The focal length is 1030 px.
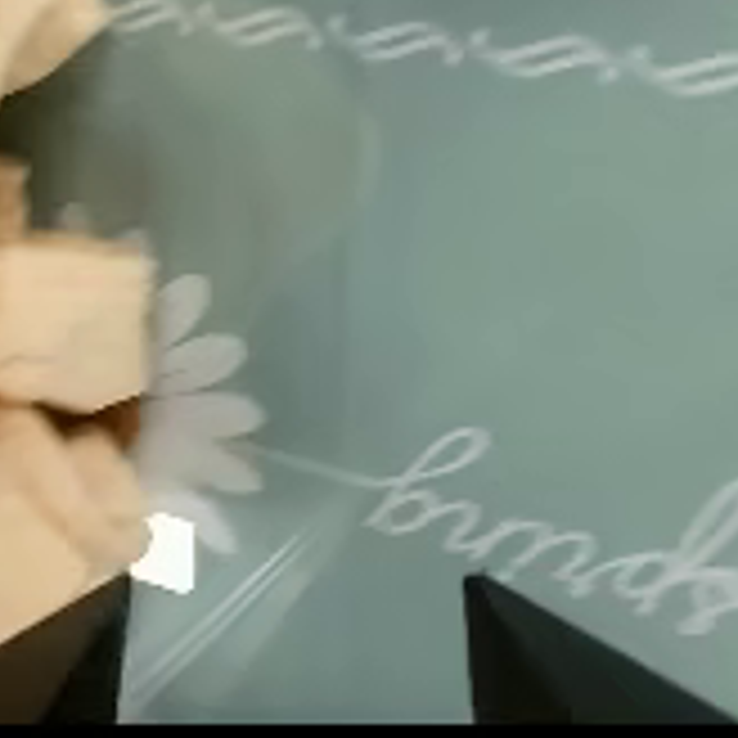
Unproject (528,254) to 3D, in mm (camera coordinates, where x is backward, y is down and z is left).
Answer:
(-253, -28, -38)

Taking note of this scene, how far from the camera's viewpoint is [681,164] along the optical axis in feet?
0.773

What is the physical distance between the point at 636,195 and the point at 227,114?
105 mm

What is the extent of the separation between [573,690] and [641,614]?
12.8 centimetres

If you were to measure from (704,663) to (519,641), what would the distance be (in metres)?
0.121

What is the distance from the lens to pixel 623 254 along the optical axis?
9.63 inches

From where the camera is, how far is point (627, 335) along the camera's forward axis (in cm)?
24.9

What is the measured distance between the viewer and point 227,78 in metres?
0.266

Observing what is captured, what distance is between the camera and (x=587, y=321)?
251 millimetres

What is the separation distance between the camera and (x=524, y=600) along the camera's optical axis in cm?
18.1

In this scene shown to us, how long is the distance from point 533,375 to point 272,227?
3.14 inches

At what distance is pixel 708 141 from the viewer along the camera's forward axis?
9.15 inches

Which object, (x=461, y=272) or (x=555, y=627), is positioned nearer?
(x=555, y=627)

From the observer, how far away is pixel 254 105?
0.873ft

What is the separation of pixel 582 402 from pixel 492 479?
32mm

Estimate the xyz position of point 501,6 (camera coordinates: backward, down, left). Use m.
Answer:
(-0.239, -0.082, -0.030)

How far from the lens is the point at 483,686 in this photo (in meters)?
0.184

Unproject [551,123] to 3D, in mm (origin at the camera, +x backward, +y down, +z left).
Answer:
(-243, -56, -42)

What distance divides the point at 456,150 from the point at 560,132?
2.5 centimetres

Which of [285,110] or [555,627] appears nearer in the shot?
[555,627]
